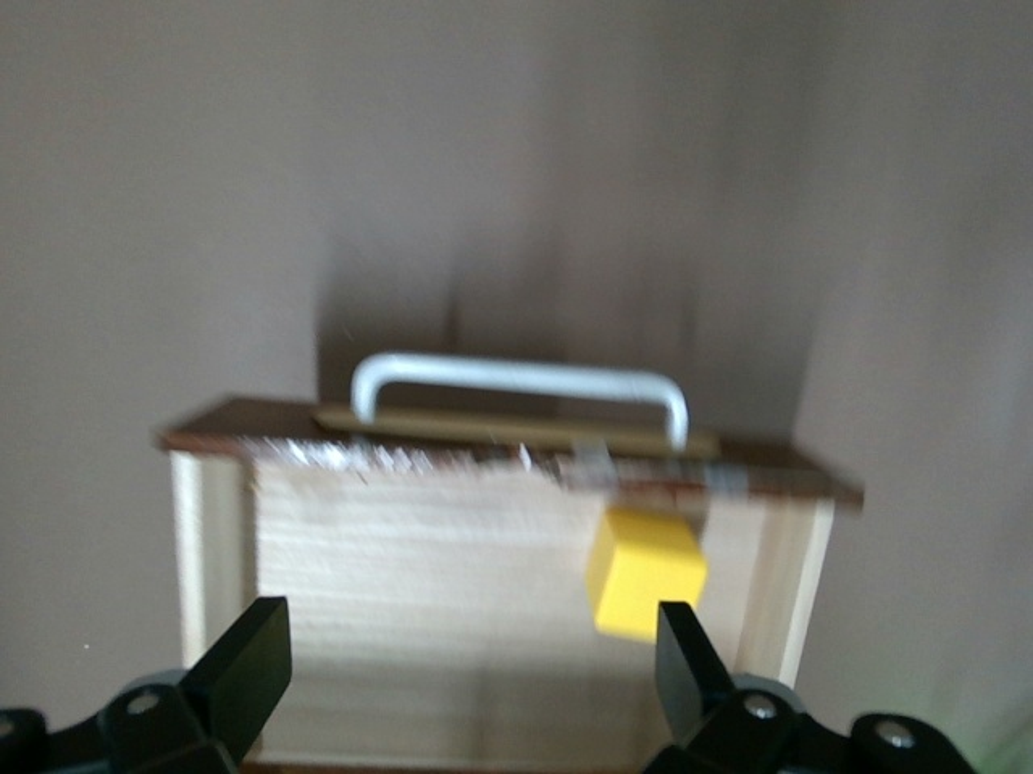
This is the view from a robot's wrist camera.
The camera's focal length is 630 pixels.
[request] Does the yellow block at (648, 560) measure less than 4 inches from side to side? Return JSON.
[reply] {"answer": true}
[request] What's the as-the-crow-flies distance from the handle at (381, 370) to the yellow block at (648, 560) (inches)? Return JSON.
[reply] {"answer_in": 6.8}
